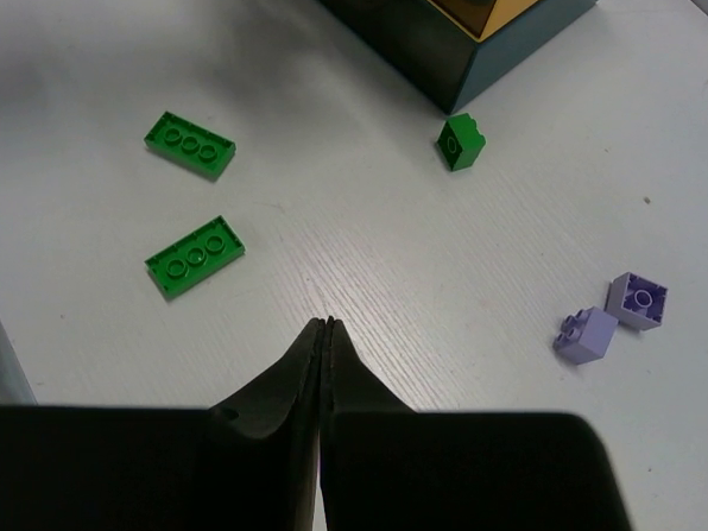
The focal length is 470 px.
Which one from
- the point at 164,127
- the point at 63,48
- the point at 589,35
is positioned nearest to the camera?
the point at 164,127

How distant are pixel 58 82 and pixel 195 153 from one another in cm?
14.0

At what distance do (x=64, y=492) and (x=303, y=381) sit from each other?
0.217ft

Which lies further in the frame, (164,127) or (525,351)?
(164,127)

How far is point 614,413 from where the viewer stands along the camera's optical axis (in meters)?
0.331

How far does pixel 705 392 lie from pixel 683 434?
0.126 ft

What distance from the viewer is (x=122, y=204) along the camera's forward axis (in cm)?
35.2

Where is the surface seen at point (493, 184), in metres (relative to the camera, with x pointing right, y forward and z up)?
(0.116, 0.391, 0.067)

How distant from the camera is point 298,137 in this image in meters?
0.390

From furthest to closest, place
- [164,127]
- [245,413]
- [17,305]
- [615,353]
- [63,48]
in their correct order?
1. [63,48]
2. [164,127]
3. [615,353]
4. [17,305]
5. [245,413]

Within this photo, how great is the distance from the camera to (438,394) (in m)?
0.324

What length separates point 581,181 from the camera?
401mm

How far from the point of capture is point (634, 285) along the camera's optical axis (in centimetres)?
34.9

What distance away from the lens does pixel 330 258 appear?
1.158 ft

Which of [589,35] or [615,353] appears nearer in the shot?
[615,353]

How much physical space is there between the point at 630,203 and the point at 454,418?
0.434 meters

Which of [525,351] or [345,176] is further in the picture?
[345,176]

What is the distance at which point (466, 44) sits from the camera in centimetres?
34.1

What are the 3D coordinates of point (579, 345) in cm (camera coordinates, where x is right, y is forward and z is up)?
(15.4, 31.8, -5.5)

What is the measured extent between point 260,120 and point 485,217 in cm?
20.3

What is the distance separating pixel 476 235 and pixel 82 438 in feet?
1.187

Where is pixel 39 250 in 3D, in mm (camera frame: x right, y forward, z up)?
(-230, 333, 11)

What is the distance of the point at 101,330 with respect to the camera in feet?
1.040
